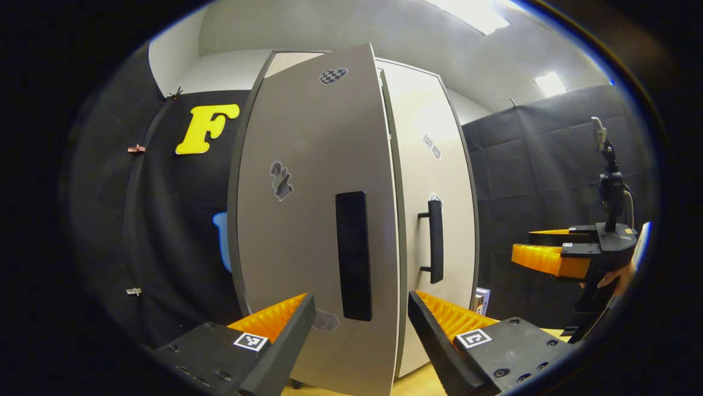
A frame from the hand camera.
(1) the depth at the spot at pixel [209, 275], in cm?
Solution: Roughly 58.2 centimeters.
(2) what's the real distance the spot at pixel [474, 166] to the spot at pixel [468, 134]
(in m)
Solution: Roughly 0.273 meters.
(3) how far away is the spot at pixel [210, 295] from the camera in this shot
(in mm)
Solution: Roughly 557 millimeters.
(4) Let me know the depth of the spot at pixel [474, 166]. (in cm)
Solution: Roughly 116.4 centimeters.
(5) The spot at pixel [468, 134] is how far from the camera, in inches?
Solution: Roughly 45.9 inches.
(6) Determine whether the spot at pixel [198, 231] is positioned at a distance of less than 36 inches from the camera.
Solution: Yes.
